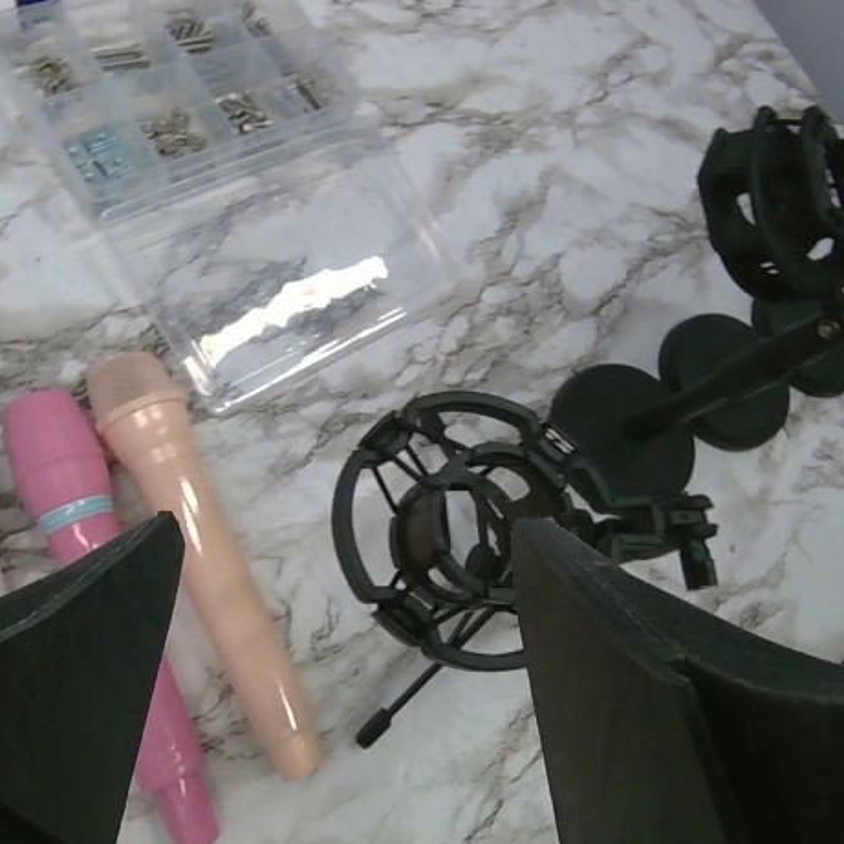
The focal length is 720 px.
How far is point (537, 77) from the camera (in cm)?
59.5
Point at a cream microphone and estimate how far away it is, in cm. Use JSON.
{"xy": [140, 403], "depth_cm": 36.2}
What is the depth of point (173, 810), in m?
0.331
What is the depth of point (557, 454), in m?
0.256
